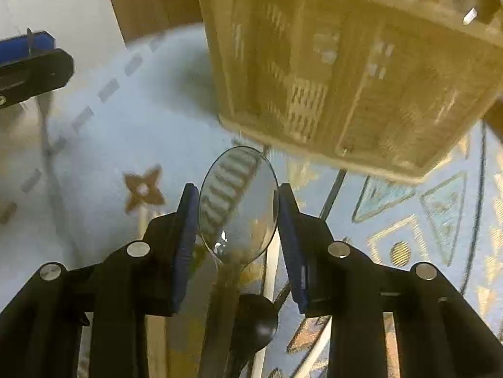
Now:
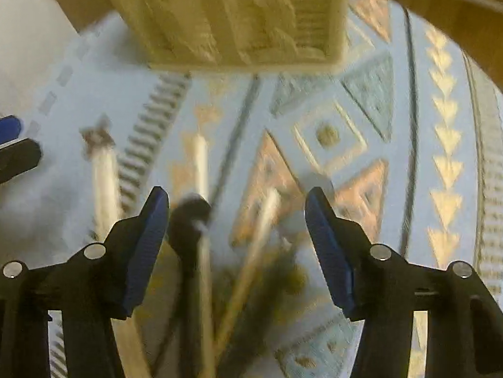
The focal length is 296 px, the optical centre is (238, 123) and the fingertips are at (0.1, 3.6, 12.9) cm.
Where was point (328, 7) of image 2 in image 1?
[449, 136]
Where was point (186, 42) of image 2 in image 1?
[282, 116]
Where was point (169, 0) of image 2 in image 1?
[289, 72]
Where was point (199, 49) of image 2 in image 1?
[292, 127]
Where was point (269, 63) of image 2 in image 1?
[360, 162]
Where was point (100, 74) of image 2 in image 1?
[153, 105]
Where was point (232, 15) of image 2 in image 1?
[354, 112]
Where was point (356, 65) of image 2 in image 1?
[436, 180]
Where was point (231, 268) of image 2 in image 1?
[284, 372]
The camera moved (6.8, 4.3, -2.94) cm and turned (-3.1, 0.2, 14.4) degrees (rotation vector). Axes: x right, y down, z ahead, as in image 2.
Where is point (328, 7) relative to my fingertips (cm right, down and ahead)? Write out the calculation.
Same point in image 1: (449, 136)
Lens distortion: too large to triangulate
Depth by eye ≈ 17.9 cm
Right of the camera ≈ 5.9 cm
Down from the camera ≈ -7.6 cm
From the fingertips = (right, down, depth) − fingertips = (5.9, -7.6, 17.9) − (0.1, 3.6, 12.9) = (5.8, -11.2, 5.0) cm
Between the fingers? no
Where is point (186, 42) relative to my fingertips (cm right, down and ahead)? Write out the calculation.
Same point in image 1: (282, 116)
Lens distortion: small
With the camera's turn undone = (282, 116) rotated by (3.1, -0.2, -14.4) degrees = (276, 89)
Shift in x = 276 − 186 = 90 px
Pixels from centre = 276 − 238 = 38 px
Depth = (focal length × move right − pixels from centre × move ahead) / shift = (296 × 6.8 − 38 × (-2.94)) / 90 = (2012.8 − (-111.72)) / 90 = 2124.52 / 90 = 23.6 cm
Right of the camera ≈ -4.3 cm
Down from the camera ≈ -6.7 cm
From the fingertips = (right, down, depth) − fingertips = (-4.3, -6.7, 23.6) − (0.1, 3.6, 12.9) = (-4.4, -10.3, 10.7) cm
Between the fingers? no
